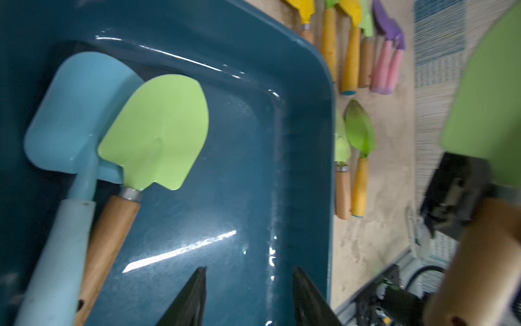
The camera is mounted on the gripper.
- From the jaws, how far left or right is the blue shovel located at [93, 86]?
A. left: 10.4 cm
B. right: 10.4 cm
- A
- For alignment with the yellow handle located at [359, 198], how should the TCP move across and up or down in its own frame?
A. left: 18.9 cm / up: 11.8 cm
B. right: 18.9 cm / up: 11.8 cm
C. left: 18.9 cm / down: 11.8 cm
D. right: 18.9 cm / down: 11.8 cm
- D
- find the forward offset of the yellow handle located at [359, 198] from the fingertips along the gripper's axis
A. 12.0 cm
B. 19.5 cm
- B
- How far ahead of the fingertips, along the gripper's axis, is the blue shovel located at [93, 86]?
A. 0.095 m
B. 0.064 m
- B
